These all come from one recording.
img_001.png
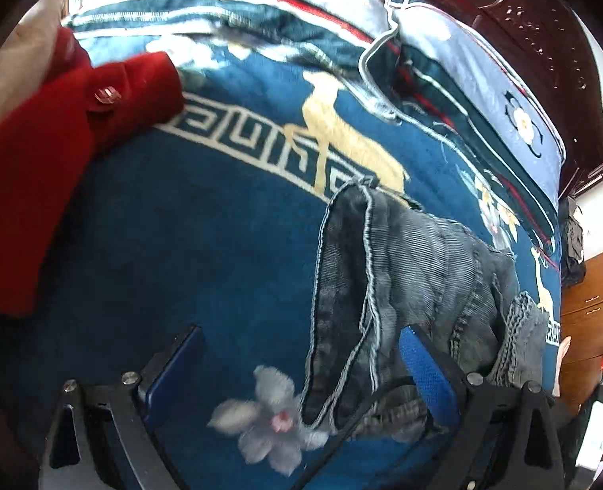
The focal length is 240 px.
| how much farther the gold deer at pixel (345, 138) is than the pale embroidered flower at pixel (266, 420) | 4.7 in |
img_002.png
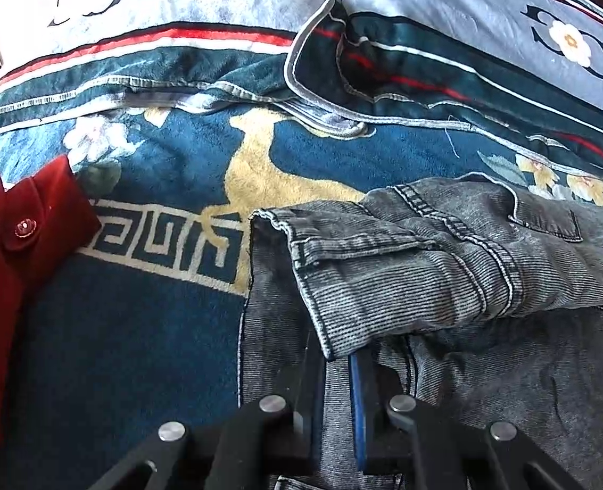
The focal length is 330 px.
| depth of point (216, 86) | 12.6 in |
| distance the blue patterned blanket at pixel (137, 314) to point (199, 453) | 6.9 in |
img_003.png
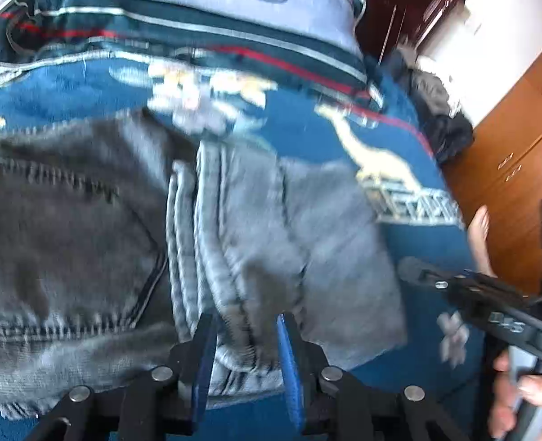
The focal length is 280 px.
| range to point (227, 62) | 14.8 in |
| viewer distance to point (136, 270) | 5.8 in |
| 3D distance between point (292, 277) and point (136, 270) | 3.8 in |
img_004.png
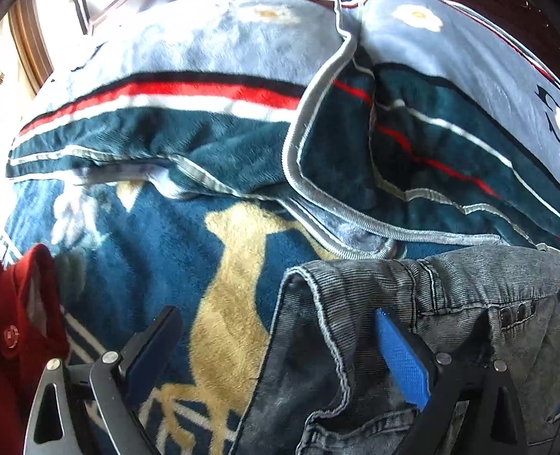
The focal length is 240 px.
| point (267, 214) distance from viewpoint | 6.7 in |
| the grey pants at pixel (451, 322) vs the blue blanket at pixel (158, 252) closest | the grey pants |
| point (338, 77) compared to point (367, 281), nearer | point (367, 281) |
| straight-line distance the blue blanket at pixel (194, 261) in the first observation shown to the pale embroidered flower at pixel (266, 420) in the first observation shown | 4.5 in |
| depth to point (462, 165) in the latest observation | 6.6 in |
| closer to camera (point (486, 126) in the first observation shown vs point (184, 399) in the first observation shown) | point (184, 399) in the first observation shown |
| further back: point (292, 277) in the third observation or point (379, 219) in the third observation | point (379, 219) in the third observation |
